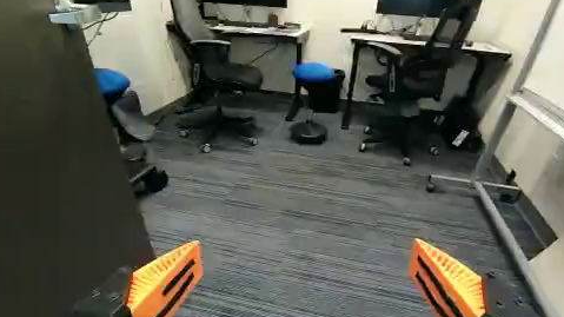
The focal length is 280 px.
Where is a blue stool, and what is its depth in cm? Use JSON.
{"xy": [312, 76], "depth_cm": 203.6}
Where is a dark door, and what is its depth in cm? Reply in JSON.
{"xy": [6, 159], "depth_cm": 44.3}
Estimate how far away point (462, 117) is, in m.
2.459
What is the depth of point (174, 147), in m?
2.196
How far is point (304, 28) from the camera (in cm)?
261.5
